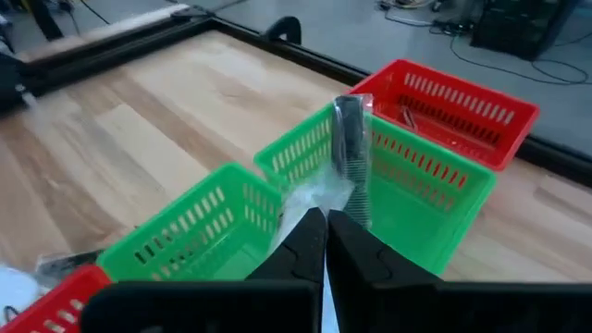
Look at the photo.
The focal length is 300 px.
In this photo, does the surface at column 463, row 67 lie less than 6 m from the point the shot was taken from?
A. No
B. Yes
B
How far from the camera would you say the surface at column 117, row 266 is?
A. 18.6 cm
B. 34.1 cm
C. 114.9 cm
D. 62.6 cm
A
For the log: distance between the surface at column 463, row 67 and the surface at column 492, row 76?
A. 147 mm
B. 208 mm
B
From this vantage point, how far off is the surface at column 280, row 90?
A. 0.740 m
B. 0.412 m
B
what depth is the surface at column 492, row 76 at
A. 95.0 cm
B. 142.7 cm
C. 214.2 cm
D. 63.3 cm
C
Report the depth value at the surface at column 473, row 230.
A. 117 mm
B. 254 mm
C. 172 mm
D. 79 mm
B
